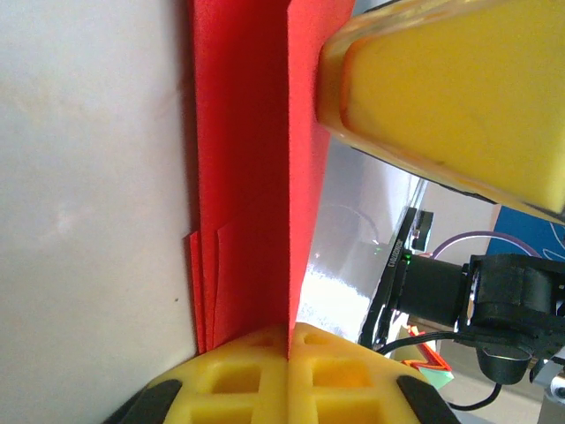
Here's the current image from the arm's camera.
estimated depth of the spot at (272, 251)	0.076m.
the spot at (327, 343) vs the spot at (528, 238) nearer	The spot at (327, 343).
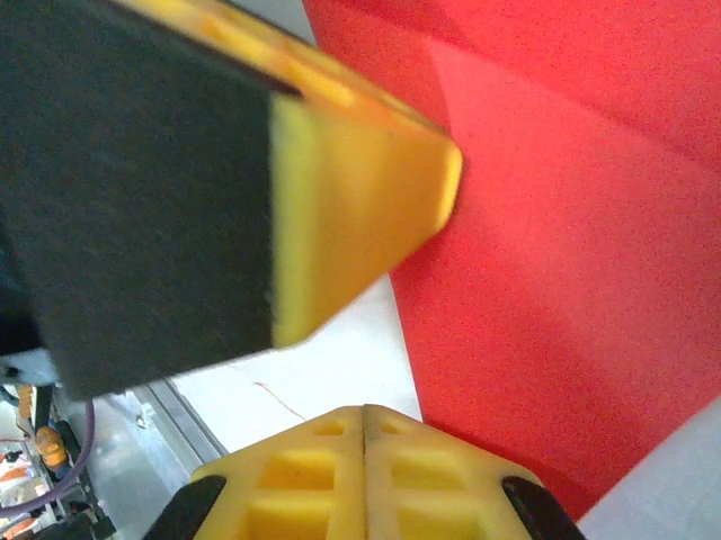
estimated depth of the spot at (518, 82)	0.066m.
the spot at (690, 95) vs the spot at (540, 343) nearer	The spot at (690, 95).
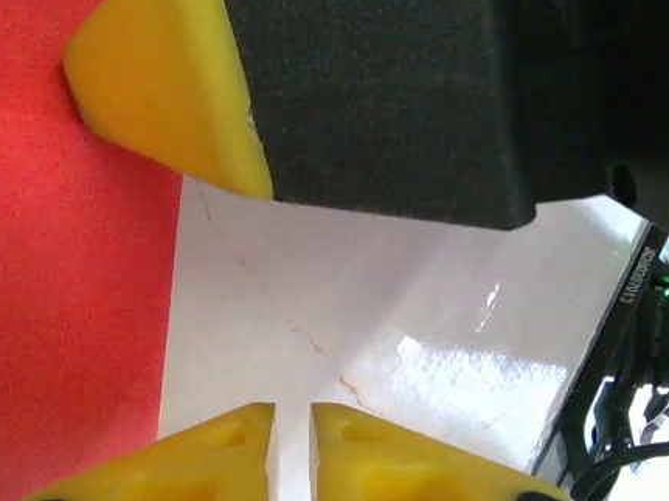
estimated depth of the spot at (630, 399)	0.326m.
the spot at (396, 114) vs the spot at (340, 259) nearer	The spot at (396, 114).
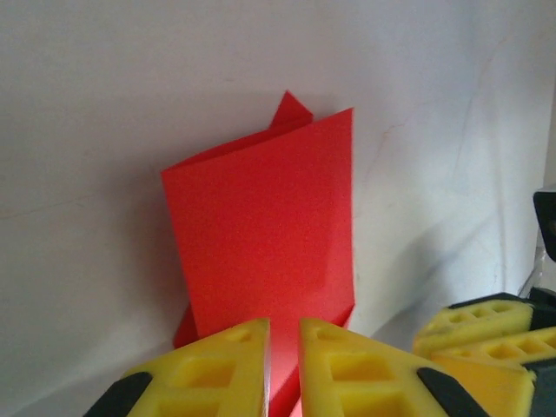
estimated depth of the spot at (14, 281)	0.078m.
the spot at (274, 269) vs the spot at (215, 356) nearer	The spot at (215, 356).
